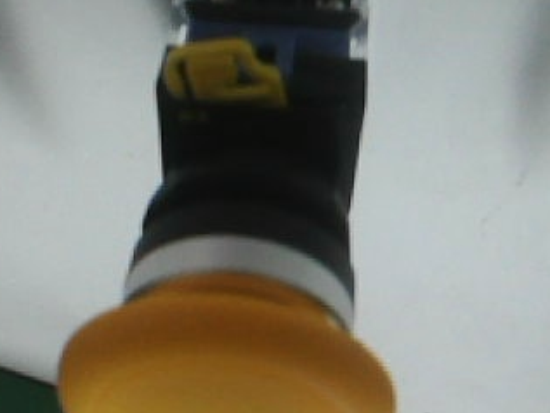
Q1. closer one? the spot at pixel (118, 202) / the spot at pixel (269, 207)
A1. the spot at pixel (269, 207)

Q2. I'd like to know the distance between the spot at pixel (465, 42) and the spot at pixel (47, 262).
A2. 113 mm

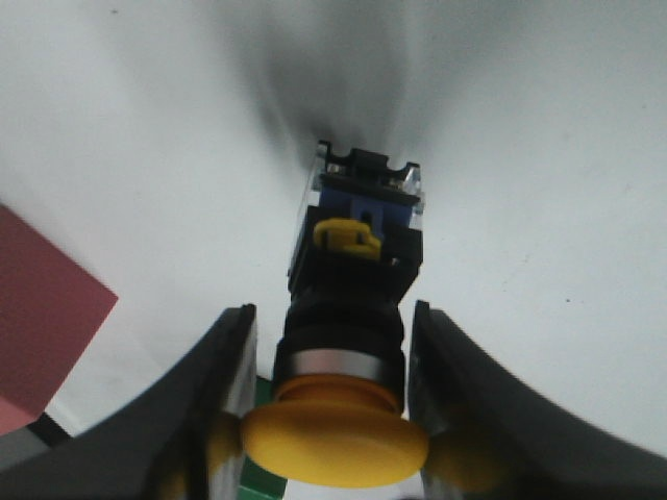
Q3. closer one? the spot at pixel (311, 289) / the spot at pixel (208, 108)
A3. the spot at pixel (311, 289)

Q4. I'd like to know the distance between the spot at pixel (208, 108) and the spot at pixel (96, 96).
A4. 39 mm

